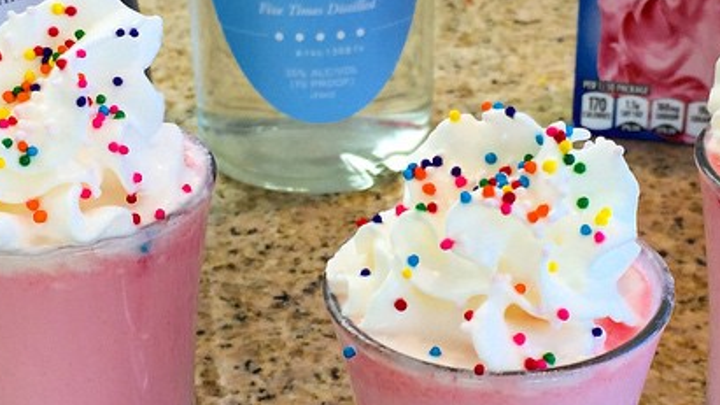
Q: What distance is the point at (466, 270) from the camera at?
A: 12.6in
Q: Depth to the swirled whipped cream peak near (498, 246), please.
A: 12.6in
Q: Guess how far the point at (456, 323) is from the lens.
A: 12.6in
Q: The point at (284, 265) is how far from the camera?
A: 19.2in
Q: how far is it the point at (284, 265) to the swirled whipped cream peak near (498, 246)
A: 6.9in
Q: Find the depth of the point at (449, 349).
A: 12.6in
